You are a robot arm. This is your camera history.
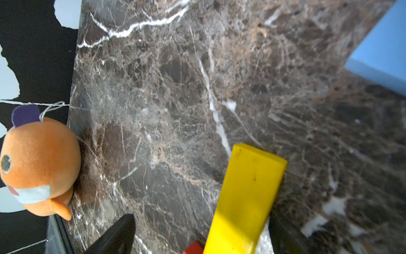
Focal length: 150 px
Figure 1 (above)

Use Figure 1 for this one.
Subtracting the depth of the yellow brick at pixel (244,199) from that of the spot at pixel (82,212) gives 0.186 meters.
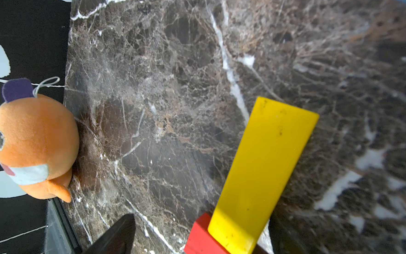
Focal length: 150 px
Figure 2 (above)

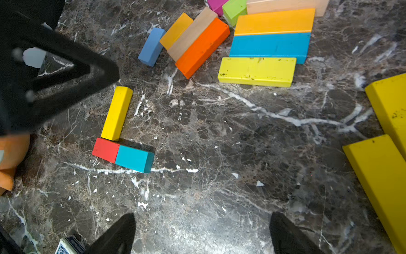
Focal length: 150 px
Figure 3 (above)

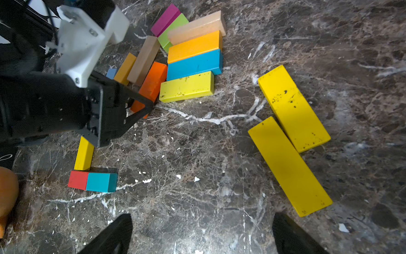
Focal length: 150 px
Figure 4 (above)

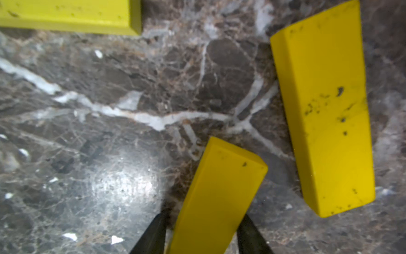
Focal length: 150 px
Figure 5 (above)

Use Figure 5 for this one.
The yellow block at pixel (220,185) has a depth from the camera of 0.076 meters.
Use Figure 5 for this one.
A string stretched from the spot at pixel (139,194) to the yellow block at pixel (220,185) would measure 0.050 meters.
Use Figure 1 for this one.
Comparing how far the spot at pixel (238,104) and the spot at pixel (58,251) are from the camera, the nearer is the spot at pixel (238,104).
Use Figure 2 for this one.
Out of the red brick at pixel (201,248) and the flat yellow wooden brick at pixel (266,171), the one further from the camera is the red brick.
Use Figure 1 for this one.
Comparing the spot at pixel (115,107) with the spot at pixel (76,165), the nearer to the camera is the spot at pixel (115,107).
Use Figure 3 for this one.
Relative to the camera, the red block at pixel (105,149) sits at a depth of 0.256 meters.
